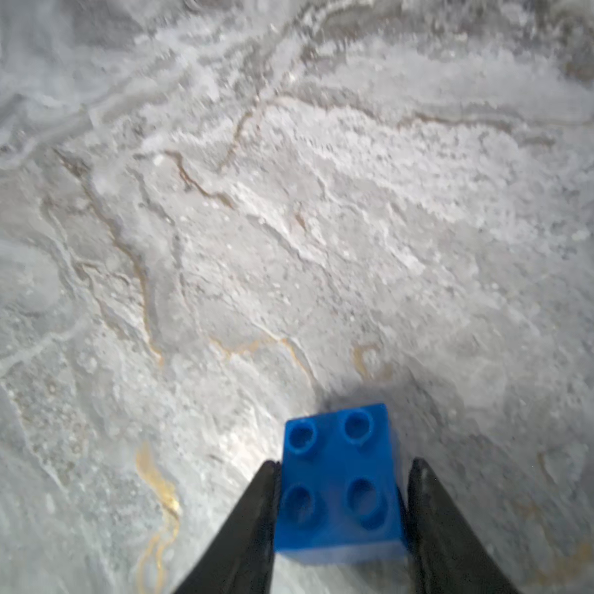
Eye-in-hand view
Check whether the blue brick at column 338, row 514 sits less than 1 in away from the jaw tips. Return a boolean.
True
